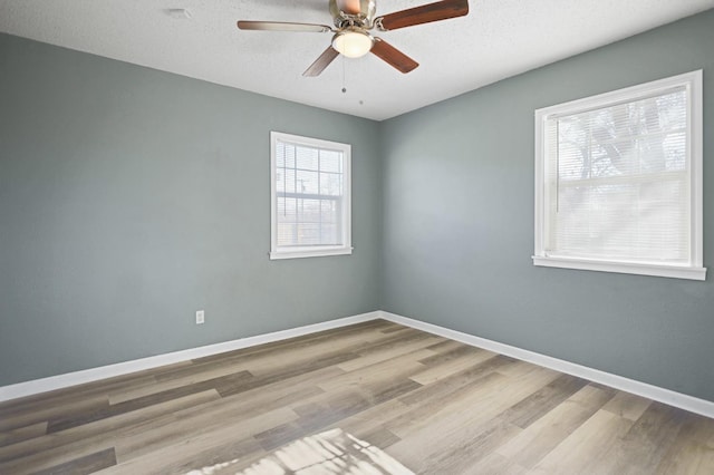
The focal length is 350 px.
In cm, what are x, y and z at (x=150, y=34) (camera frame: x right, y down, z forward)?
(-151, -148, 258)

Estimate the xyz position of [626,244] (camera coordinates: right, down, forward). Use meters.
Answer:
(2.07, 0.06, 2.73)

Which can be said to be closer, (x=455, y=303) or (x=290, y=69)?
(x=290, y=69)

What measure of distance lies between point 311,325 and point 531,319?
2.36 metres

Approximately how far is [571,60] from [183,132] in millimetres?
3480

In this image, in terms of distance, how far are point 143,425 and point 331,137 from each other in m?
3.39

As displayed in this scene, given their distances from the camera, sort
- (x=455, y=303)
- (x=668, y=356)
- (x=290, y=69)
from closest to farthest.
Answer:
1. (x=668, y=356)
2. (x=290, y=69)
3. (x=455, y=303)

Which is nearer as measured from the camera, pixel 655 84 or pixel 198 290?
pixel 655 84

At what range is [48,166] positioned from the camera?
8.96ft

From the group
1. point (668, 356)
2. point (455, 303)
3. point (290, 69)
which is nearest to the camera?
point (668, 356)

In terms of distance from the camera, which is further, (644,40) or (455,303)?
(455,303)

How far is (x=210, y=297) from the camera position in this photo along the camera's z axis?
3494 millimetres

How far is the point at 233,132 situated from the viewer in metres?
3.62

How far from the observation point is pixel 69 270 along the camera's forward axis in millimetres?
2812

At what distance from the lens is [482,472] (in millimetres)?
1837

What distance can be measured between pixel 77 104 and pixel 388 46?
99.7 inches

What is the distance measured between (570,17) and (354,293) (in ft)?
11.4

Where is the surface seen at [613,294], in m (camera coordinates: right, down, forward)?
(2.00, 0.45, 2.77)

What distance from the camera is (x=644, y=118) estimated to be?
8.60 feet

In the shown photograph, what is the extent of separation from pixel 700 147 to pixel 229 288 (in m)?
3.94

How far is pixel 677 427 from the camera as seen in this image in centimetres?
221

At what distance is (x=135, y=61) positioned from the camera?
9.91 ft

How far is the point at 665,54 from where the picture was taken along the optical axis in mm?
2490
